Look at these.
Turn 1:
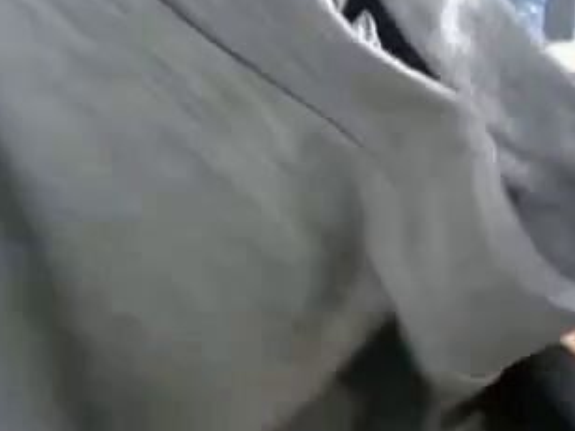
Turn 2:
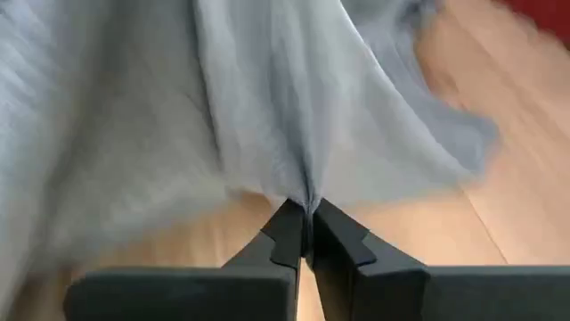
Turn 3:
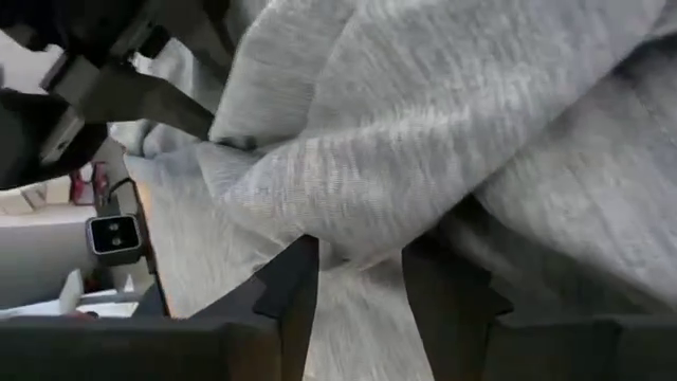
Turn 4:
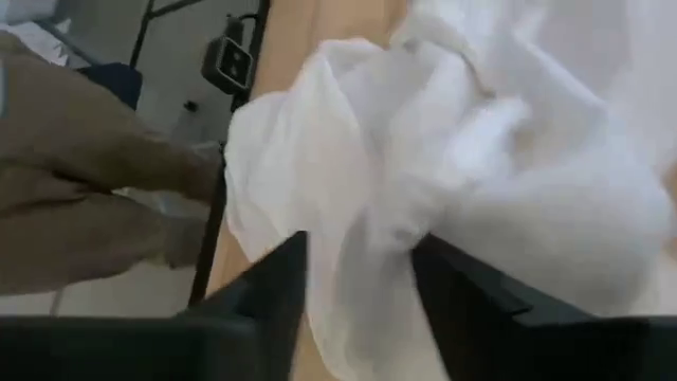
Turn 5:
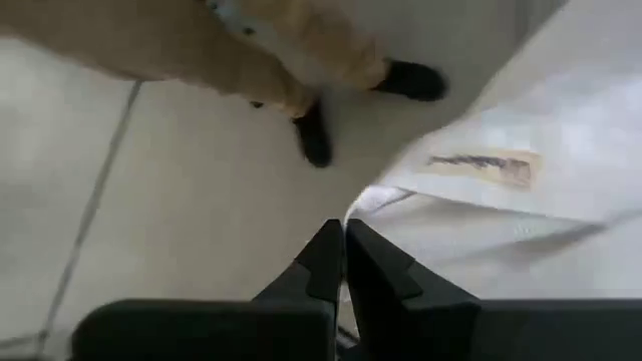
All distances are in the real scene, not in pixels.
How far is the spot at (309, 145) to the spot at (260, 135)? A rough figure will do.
8 inches

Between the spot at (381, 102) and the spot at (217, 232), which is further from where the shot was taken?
the spot at (217, 232)

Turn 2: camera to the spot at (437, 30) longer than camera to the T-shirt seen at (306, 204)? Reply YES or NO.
YES

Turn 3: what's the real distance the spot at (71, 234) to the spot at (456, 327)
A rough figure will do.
192 inches

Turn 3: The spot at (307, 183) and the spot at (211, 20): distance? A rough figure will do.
4 inches

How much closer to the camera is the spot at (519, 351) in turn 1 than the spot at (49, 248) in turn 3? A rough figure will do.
145 inches

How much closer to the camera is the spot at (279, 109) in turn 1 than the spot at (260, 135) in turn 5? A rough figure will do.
39 inches

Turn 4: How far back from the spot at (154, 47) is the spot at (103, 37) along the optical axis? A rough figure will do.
15 inches

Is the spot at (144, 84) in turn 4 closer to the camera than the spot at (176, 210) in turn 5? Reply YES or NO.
NO

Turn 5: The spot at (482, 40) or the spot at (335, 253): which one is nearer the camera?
the spot at (335, 253)

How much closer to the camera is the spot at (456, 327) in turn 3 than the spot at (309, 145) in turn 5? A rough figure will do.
36 inches

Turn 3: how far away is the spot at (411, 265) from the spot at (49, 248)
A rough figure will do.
193 inches

